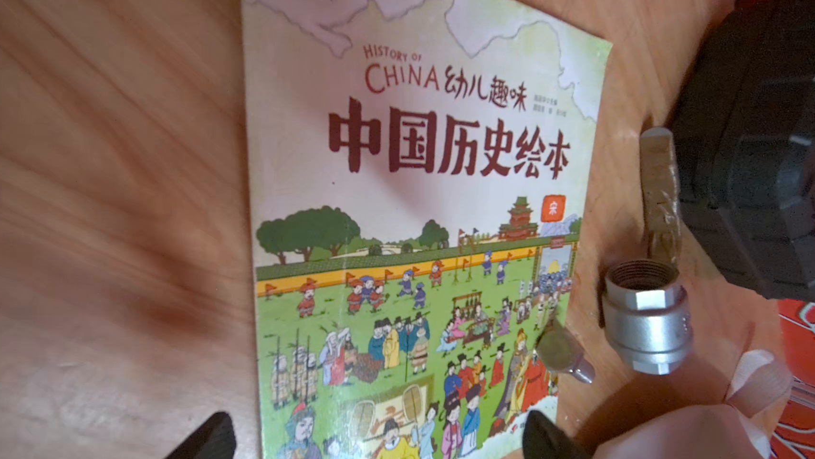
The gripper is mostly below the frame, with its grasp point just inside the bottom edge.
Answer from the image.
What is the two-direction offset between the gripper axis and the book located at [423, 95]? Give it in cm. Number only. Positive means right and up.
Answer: [2.1, 8.0]
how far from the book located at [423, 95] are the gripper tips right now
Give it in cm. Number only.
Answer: 11.3
